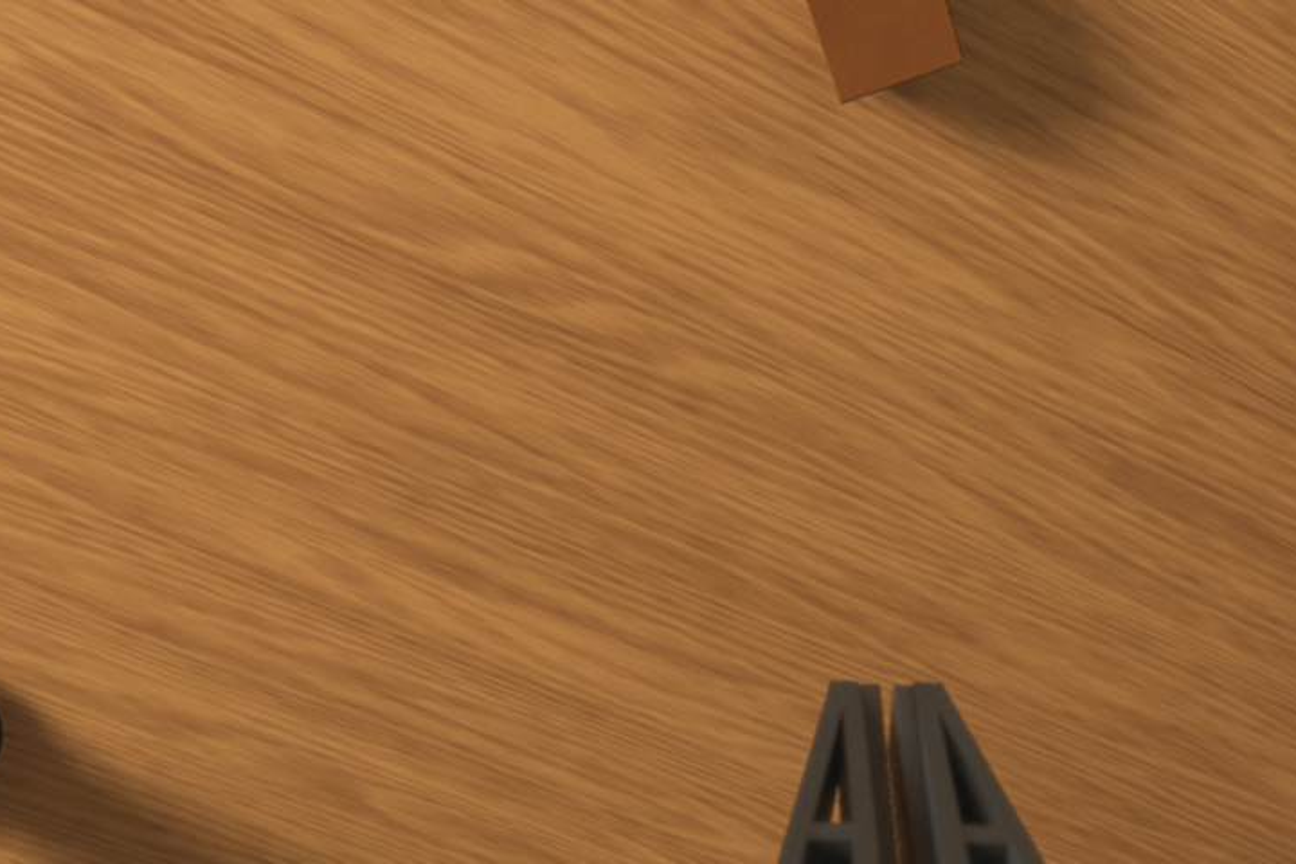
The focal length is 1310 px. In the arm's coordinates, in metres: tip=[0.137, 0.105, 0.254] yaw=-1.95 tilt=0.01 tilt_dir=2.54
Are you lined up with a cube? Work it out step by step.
Cube: pixel (882, 42)
Where the gripper would land: (816, 13)
Offset right in the image ≈ 0.017 m
Offset up in the image ≈ -0.007 m
Image right, in the arm's axes = (cos(yaw), sin(yaw)) = (cos(-1.95), sin(-1.95)) = (-0.370, -0.929)
Image up, in the arm's axes = (-sin(yaw), cos(yaw)) = (0.929, -0.370)
Move = offset right × image right + offset up × image up = 0.017 × (-0.370, -0.929) + (-0.007) × (0.929, -0.370) = (-0.013, -0.013) m
Target = tip + move = (0.137, 0.105) + (-0.013, -0.013) = (0.124, 0.092) m
Length of the move = √((-0.013)² + (-0.013)²) = 0.018 m
Lined up (within 0.02 m)? 0.018 < 0.02, so yes
